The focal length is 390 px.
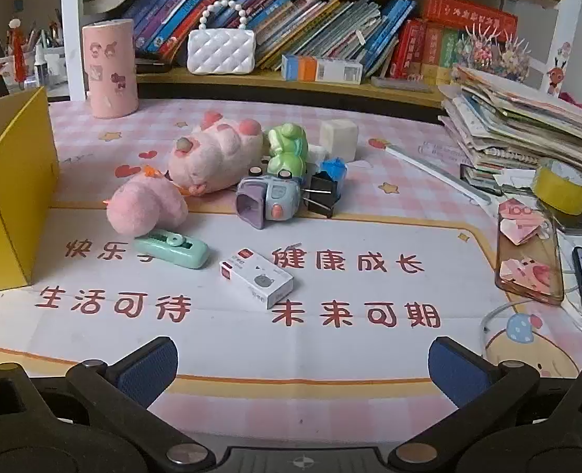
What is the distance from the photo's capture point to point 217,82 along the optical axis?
2.226 feet

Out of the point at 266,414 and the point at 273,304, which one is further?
the point at 273,304

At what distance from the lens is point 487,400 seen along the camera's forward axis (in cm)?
6.9

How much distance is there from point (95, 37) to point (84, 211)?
33.0cm

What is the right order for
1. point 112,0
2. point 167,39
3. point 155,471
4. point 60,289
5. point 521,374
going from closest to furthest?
point 155,471 → point 521,374 → point 60,289 → point 112,0 → point 167,39

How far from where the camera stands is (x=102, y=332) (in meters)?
0.263

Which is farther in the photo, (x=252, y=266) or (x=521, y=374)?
(x=252, y=266)

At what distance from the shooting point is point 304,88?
2.256ft

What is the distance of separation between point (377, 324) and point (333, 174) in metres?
0.193

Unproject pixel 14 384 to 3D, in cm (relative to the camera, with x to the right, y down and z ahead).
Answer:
(-6.2, 3.2, 6.6)

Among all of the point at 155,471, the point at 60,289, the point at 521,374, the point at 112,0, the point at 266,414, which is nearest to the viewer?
the point at 155,471

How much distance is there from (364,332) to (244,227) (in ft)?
0.524

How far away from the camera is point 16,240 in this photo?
0.271m

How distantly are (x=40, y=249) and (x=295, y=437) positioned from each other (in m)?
0.293

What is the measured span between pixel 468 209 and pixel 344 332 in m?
0.263

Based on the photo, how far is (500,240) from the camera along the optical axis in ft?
1.288

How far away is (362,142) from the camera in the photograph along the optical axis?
22.64 inches

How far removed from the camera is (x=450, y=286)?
0.335 meters

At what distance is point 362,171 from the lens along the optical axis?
499 millimetres

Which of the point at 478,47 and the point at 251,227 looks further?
the point at 478,47

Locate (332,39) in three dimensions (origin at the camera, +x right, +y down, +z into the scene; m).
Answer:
(0.078, -0.387, 0.696)

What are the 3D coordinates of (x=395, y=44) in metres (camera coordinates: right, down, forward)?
(0.209, -0.390, 0.702)

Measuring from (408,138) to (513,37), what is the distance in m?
0.386
